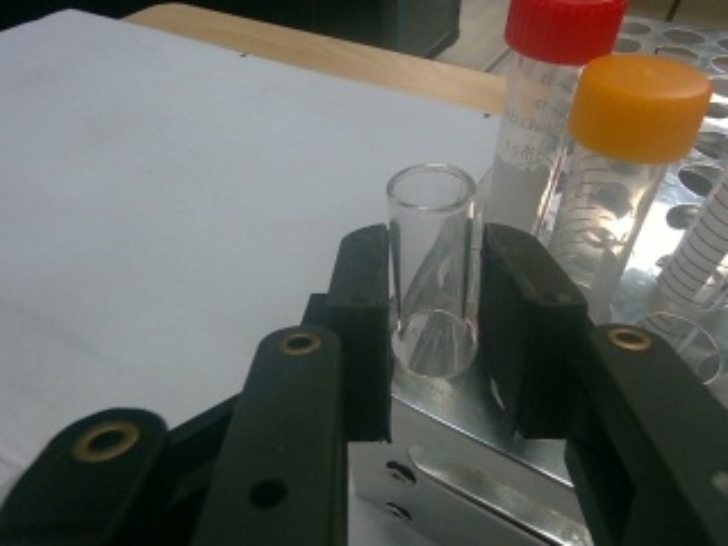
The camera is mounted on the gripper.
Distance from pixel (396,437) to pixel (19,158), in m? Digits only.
0.296
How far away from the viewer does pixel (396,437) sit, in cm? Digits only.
11.3
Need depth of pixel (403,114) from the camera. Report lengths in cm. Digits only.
32.2
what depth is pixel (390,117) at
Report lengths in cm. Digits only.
31.9
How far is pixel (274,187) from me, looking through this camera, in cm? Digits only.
27.2
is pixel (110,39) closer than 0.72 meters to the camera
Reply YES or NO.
YES
